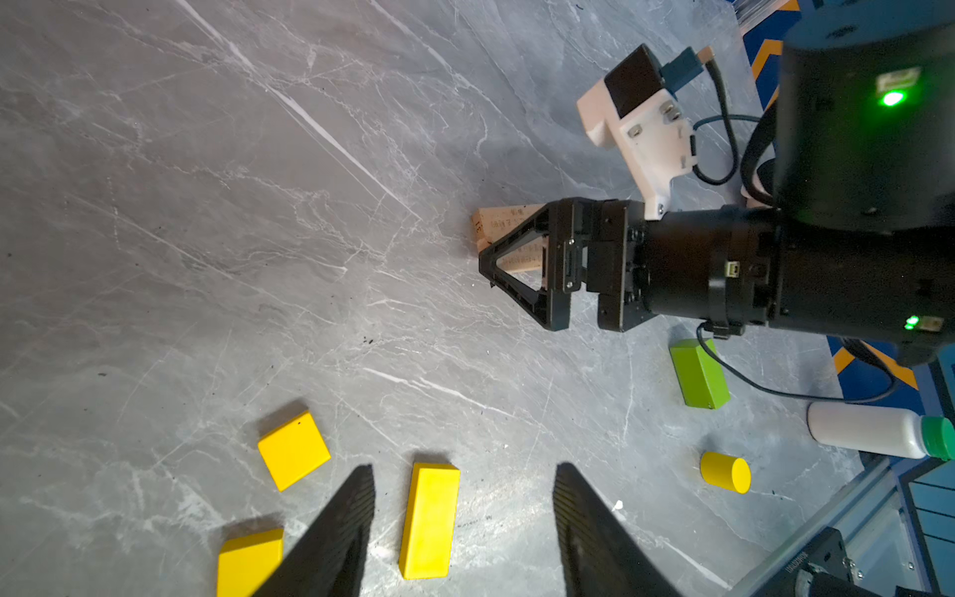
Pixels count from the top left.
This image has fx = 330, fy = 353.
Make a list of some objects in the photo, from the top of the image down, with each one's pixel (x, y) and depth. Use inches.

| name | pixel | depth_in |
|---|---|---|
| green block | [702, 380] | 13.2 |
| yellow cube | [294, 450] | 7.7 |
| yellow cylinder | [728, 472] | 12.9 |
| yellow rectangular block | [429, 526] | 8.7 |
| yellow cube | [244, 563] | 7.0 |

